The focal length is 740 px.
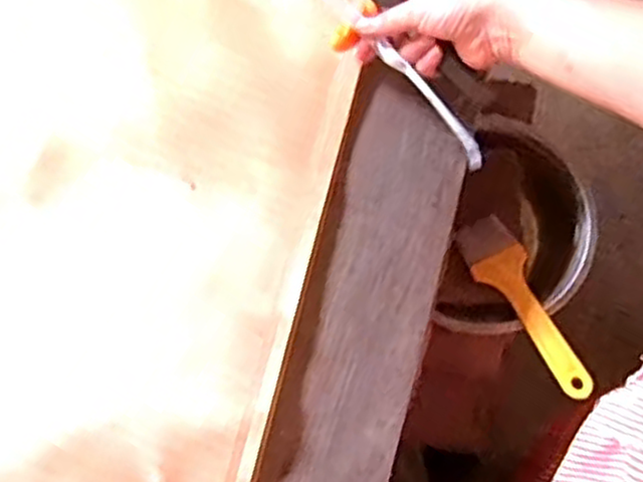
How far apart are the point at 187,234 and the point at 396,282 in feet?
0.525

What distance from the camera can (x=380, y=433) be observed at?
537 millimetres

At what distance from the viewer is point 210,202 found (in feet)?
1.802

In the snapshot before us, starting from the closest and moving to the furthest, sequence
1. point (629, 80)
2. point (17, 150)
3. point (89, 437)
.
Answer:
point (629, 80) < point (89, 437) < point (17, 150)

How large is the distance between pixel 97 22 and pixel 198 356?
0.938ft

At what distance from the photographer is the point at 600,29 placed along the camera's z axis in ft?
1.462

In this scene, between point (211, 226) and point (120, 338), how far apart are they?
4.13 inches

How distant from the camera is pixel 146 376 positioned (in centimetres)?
51.1

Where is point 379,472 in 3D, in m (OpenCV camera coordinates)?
(0.041, 0.165, 0.529)

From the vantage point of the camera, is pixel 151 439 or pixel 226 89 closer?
pixel 151 439

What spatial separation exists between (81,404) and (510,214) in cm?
38.8

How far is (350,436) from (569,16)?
0.316 metres

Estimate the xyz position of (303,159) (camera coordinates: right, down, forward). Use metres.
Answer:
(-0.014, -0.063, 0.565)

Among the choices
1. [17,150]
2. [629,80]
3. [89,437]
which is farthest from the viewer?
[17,150]

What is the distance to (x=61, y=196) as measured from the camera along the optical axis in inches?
21.63

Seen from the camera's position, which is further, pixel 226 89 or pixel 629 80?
pixel 226 89

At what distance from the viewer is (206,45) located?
1.912ft

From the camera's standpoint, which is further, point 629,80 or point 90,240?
point 90,240

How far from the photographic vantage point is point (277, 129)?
1.864 ft

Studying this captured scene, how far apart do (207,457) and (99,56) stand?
323 millimetres

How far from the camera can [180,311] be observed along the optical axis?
0.523 meters

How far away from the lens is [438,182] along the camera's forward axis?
580 mm

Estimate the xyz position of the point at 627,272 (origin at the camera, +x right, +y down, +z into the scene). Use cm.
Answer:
(55.5, 5.8, 137.4)
